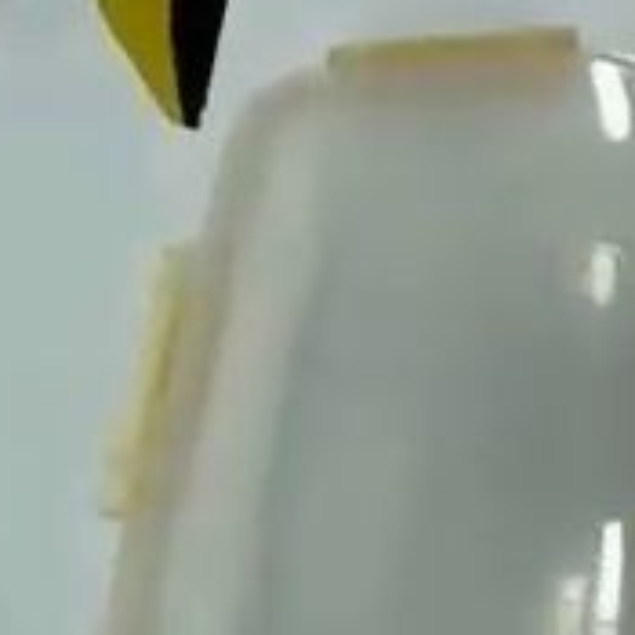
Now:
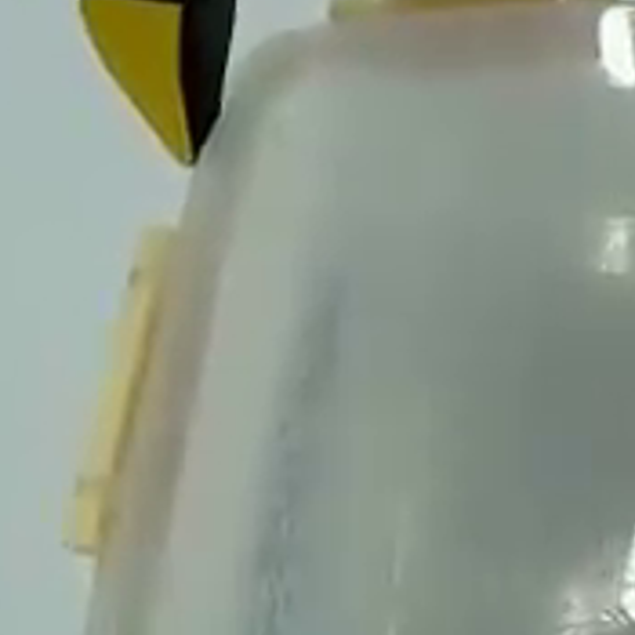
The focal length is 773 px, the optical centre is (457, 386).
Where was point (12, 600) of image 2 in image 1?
out of view
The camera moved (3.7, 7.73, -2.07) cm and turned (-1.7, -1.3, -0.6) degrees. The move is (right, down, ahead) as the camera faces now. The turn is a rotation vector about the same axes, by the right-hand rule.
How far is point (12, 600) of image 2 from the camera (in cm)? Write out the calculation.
Match in image 1: out of view, so can't triangulate
Depth ≈ 19.9 cm
